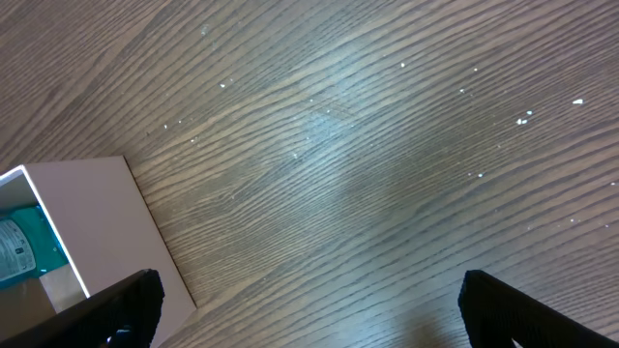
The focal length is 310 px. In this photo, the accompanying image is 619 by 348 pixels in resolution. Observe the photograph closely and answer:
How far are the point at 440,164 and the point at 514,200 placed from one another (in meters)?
0.068

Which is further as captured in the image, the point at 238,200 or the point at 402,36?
the point at 238,200

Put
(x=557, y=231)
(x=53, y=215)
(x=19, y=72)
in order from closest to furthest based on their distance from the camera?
(x=53, y=215) < (x=557, y=231) < (x=19, y=72)

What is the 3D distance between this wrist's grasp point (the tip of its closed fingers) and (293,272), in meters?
0.231

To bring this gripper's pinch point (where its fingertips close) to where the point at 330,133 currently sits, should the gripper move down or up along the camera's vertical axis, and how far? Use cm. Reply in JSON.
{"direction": "up", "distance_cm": 7.1}

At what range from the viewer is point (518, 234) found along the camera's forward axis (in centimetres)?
27.0

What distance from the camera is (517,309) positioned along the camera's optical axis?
0.069 m

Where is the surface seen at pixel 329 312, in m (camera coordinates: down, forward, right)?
(0.140, 0.313, 0.023)

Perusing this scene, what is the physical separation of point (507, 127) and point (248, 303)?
0.977 ft

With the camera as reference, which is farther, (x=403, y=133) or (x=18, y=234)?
(x=18, y=234)

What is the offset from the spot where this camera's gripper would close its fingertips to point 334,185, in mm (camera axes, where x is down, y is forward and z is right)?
(-23, 202, 26)

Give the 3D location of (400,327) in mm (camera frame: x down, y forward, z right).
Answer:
(149, 300, 91)

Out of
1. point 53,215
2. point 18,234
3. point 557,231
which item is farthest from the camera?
point 18,234

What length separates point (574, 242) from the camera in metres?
0.262

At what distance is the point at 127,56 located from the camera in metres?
0.323

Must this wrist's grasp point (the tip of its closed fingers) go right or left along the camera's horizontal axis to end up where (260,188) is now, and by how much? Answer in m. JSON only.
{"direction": "left", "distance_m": 0.045}

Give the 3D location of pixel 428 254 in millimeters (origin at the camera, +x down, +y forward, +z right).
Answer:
(75, 287, 112)

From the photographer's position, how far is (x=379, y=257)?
0.973ft

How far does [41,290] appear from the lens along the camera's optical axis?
0.378 meters

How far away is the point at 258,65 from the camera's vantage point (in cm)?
29.7

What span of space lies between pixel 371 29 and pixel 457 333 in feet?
0.948

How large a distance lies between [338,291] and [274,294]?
0.221 feet

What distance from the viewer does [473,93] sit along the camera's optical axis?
26.4 centimetres

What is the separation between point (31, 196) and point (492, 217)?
461mm

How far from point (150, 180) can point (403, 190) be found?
26.1 centimetres

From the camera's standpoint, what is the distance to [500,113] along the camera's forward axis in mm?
261
